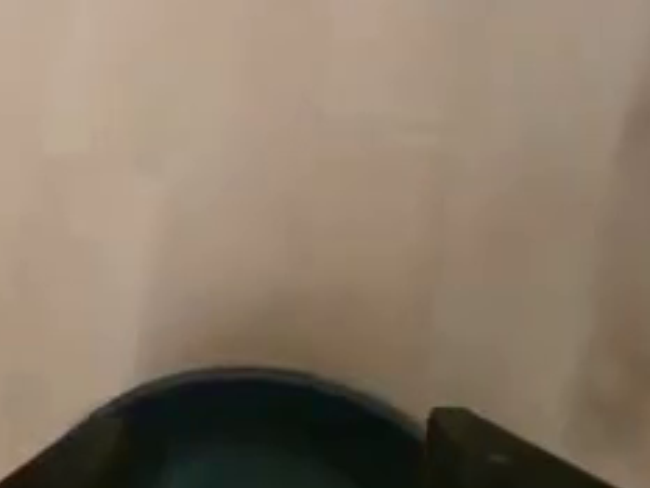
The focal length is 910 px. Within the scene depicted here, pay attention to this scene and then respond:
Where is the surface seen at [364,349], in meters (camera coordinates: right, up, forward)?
(0.012, -0.036, 0.305)

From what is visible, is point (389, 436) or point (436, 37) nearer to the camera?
point (389, 436)

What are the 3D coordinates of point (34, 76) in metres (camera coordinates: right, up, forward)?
(-0.102, 0.059, 0.309)

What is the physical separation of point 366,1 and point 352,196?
0.204 ft

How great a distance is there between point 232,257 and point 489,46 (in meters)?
0.106

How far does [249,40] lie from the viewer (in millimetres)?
303

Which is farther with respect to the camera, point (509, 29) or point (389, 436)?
point (509, 29)

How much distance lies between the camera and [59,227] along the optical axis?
0.311 m

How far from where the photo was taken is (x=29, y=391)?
0.316 metres

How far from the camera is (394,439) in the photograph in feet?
0.884

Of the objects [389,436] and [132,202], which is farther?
[132,202]

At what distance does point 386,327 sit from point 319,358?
0.081 ft

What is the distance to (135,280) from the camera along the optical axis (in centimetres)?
31.0

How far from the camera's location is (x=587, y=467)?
0.989 ft

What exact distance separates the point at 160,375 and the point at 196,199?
0.063 m

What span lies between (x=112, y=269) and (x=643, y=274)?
172mm

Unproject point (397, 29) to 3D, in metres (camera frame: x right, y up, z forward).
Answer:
(0.021, 0.068, 0.299)

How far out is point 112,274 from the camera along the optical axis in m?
0.311

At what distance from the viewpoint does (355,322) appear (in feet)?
0.999

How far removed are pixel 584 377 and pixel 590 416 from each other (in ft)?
0.042

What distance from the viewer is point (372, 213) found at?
302mm
